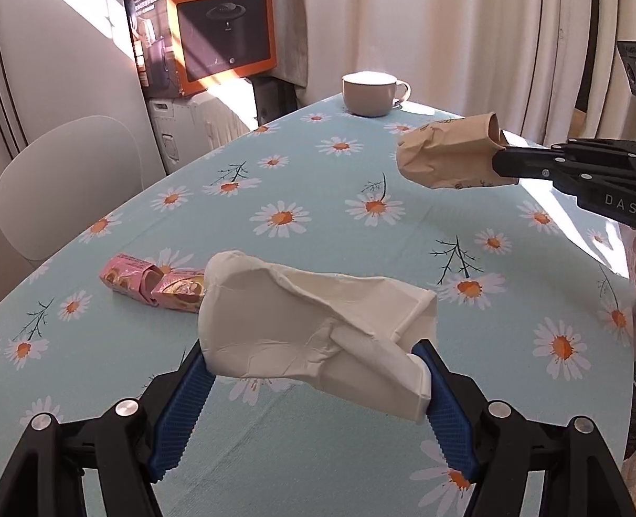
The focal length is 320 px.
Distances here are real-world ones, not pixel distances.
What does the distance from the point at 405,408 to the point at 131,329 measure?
0.230 m

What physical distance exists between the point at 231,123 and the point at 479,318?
1012 mm

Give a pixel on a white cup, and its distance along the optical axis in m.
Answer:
(373, 93), 0.502 m

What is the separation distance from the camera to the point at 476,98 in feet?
2.598

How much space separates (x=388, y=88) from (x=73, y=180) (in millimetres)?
702

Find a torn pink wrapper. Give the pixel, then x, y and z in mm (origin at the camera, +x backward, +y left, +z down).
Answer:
(155, 282), at (-241, 133, 19)

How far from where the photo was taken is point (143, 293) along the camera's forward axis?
0.235 meters

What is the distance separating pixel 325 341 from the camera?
10.3 centimetres

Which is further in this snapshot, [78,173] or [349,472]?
[78,173]

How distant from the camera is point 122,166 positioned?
2.190ft

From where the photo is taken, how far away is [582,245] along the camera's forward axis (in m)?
0.286

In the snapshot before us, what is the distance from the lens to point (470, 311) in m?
0.235

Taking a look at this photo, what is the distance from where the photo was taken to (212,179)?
1.302 feet

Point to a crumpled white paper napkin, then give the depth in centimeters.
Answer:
[313,326], 10.5 centimeters

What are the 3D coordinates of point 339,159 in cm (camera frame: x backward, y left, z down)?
(-41.9, -2.9, -13.3)

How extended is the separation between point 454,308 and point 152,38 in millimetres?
1094

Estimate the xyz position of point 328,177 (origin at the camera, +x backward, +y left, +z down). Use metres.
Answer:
(-0.386, -0.013, -0.099)

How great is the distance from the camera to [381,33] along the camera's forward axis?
81.9 cm

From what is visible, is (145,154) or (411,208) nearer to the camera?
(411,208)
